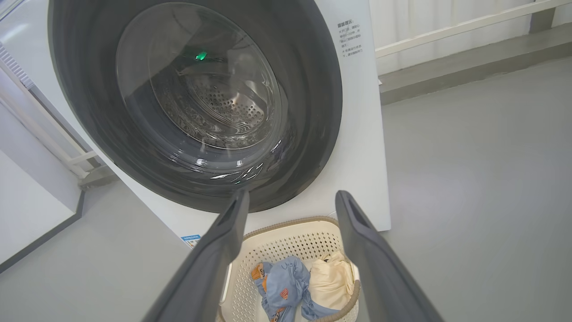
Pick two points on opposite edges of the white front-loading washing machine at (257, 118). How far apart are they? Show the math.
True size ~ 61.1 cm
Endpoints: (65, 118), (381, 118)
Apparent size = 381 - 65 = 316 px
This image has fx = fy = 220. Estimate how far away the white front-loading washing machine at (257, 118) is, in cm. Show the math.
Depth = focal length * true size / apparent size = 220 * 61.1 / 316 = 42.5 cm
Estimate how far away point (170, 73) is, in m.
0.394
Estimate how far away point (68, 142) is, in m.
1.535
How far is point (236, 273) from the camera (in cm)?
51.7
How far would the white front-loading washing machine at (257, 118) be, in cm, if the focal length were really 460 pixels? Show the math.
Depth = focal length * true size / apparent size = 460 * 61.1 / 316 = 88.9 cm
